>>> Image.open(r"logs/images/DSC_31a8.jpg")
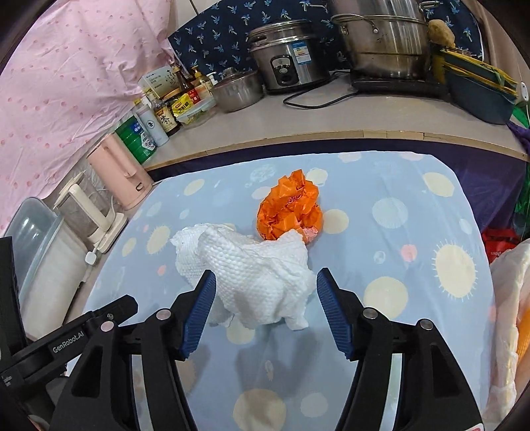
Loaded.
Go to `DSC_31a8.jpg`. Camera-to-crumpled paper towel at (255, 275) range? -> 15.4 centimeters.
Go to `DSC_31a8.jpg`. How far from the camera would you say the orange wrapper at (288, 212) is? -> 21.9 centimeters.
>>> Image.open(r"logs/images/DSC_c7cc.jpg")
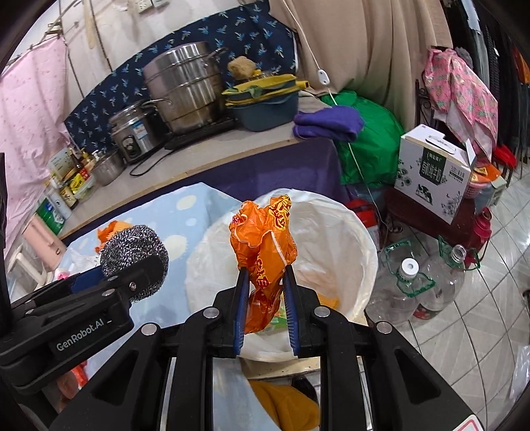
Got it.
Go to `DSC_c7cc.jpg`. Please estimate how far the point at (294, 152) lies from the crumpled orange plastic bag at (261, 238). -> 56.2 centimeters.
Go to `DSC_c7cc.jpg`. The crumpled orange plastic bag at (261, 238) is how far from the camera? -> 11.5 centimeters.
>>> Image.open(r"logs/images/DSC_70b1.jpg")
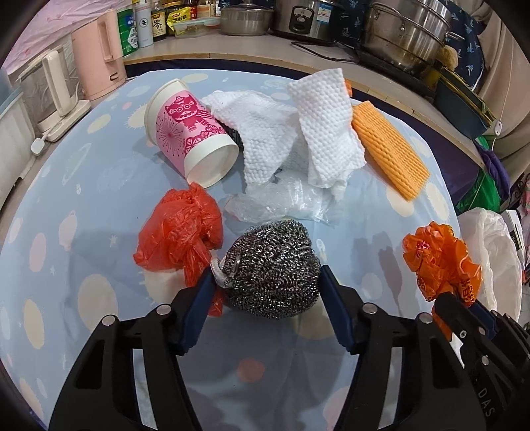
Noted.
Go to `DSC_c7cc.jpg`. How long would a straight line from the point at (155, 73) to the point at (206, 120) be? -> 27.0 centimeters.
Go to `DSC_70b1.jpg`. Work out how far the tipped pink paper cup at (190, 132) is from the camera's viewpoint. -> 13.4 centimeters.
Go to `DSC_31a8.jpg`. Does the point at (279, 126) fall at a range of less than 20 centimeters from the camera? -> No.
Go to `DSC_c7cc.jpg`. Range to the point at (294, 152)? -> 61.8 centimeters.
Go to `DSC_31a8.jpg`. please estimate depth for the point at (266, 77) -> 55.8 centimeters.
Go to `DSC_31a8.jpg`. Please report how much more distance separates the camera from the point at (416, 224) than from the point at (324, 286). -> 9.0 centimeters.
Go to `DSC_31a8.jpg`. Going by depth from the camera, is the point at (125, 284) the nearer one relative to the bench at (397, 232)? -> No.
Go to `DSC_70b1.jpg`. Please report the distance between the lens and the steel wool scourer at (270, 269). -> 10.1 centimeters.
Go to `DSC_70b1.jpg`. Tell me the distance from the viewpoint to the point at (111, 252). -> 13.6 centimeters.
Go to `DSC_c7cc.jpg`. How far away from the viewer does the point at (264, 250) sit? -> 11.1 centimeters.
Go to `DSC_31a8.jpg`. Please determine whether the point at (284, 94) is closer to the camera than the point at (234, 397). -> No.
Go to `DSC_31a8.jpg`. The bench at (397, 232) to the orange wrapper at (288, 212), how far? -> 12.7 centimeters.
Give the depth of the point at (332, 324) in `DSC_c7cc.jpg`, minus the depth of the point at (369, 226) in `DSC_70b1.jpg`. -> -11.4 centimeters.
